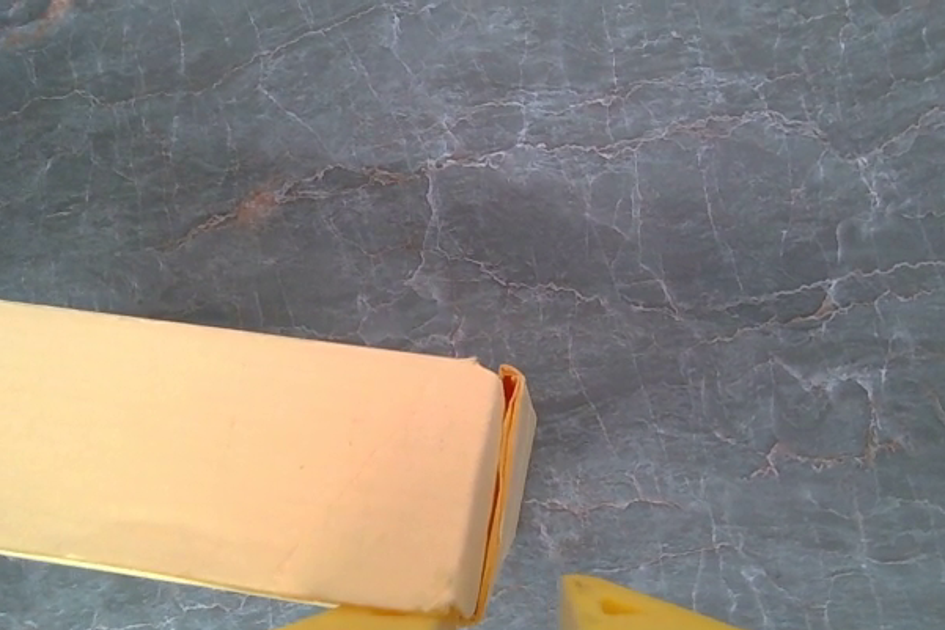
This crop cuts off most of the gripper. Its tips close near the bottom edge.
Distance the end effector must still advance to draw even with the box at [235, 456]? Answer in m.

~0.008 meters

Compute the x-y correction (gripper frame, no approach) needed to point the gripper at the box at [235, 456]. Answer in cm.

Left 4.1 centimeters, then up 2.1 centimeters

